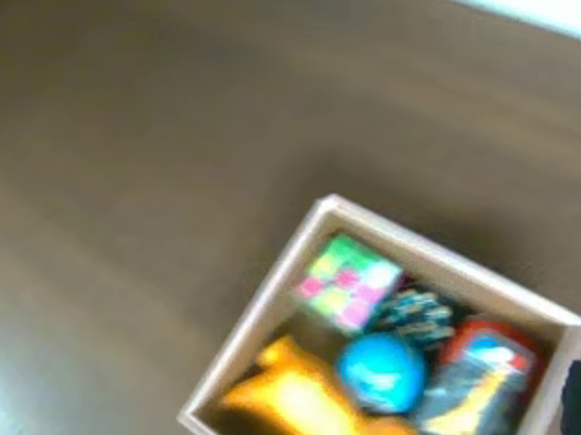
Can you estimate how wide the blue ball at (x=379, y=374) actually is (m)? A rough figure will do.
Somewhere near 0.06 m.
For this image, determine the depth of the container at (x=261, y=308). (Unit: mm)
Maybe 426 mm.
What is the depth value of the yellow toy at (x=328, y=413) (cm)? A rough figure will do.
Roughly 41 cm.
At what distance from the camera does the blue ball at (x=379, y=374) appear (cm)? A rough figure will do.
It's roughly 42 cm from the lens.
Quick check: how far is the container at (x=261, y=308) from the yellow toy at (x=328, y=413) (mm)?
Around 83 mm.
